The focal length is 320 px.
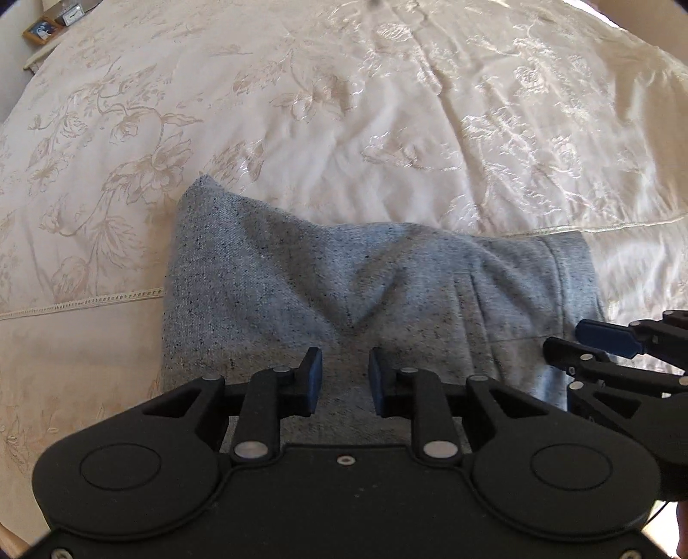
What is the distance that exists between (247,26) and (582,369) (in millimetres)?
507

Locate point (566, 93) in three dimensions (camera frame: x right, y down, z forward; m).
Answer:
(0.283, -0.250, 0.302)

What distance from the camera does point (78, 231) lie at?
211 mm

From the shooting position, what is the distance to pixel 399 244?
0.182 metres

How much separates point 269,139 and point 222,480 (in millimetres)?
251

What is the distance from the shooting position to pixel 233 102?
0.257 meters

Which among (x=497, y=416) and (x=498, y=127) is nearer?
(x=497, y=416)

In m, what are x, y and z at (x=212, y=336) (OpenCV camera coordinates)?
(-0.079, 0.030, 0.168)

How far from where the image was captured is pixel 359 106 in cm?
25.6

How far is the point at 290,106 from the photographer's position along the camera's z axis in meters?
0.255

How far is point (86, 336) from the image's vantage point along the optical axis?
7.14 inches

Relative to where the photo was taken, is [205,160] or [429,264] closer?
[429,264]

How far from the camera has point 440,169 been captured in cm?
23.6

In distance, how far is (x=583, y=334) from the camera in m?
0.172

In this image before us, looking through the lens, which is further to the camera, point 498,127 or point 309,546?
point 498,127

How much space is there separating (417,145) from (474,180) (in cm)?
5.4

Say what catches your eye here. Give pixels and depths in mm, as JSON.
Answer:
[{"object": "grey-blue speckled pants", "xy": [344, 280], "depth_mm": 174}, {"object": "cream embroidered bedspread", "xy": [344, 107], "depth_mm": 256}]

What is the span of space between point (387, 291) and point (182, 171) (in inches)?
7.73
